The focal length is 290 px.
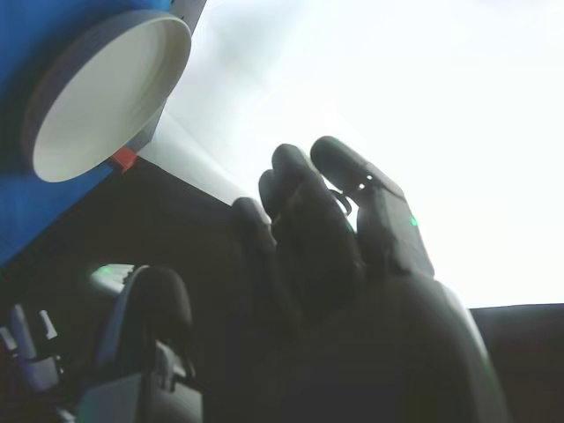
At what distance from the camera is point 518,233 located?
1.721 feet

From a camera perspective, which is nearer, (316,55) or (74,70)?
(74,70)

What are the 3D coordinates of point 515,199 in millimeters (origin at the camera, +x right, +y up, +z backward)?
(353, 42, -477)

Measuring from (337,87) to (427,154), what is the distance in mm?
180

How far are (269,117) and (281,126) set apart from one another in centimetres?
2.5

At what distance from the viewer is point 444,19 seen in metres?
0.333

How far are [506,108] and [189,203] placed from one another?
56.7cm

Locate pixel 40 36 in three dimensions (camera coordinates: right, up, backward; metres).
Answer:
(-0.171, 0.124, -0.184)

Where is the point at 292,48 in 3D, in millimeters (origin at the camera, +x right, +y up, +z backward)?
(-13, 246, -402)

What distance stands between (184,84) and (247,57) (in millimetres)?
133

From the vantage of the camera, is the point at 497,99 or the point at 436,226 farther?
the point at 436,226

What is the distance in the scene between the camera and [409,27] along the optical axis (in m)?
0.349

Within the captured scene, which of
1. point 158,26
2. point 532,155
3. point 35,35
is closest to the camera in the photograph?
point 35,35

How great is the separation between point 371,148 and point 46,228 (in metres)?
0.524

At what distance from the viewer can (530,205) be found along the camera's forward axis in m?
0.476

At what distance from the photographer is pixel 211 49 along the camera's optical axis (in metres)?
0.431

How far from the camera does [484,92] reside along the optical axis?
378 millimetres

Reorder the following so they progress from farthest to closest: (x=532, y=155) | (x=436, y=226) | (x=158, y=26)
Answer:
(x=436, y=226) > (x=532, y=155) > (x=158, y=26)

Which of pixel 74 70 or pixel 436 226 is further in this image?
pixel 436 226

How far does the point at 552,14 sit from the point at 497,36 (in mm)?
52

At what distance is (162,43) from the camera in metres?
0.329

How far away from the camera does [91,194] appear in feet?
1.610

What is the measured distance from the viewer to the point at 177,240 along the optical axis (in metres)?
0.565
